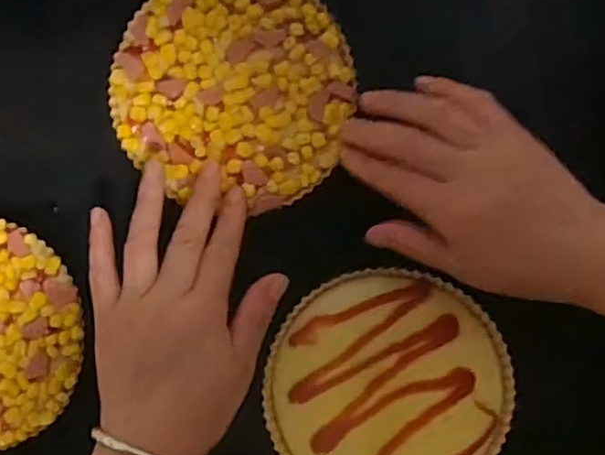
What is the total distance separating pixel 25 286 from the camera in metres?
0.41

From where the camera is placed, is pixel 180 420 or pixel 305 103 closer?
pixel 180 420

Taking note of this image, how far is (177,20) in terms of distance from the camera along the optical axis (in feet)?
1.31

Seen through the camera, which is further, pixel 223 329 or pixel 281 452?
pixel 281 452

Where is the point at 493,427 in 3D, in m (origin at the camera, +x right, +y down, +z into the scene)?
(0.117, 0.122, 0.406)

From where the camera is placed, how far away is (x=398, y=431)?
1.341 ft

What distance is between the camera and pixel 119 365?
35.7cm

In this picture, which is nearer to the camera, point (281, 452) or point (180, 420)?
point (180, 420)

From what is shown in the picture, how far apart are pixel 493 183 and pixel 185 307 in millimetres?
176

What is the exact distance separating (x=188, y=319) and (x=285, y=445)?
0.12 metres

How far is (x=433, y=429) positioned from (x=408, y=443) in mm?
18

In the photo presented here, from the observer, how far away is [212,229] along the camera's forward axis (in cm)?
38.0

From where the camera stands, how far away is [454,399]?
0.41m

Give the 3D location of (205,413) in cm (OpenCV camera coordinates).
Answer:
(-5.2, 10.0, 35.1)

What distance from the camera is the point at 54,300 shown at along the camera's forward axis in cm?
40.6

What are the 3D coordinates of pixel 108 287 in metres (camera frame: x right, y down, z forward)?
(-0.110, 0.034, 0.369)

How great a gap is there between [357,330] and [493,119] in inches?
5.89

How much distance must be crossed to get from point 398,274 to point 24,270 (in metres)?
0.23

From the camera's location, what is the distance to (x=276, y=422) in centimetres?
41.2

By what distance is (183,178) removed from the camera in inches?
15.86

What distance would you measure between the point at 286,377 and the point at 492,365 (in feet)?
0.41
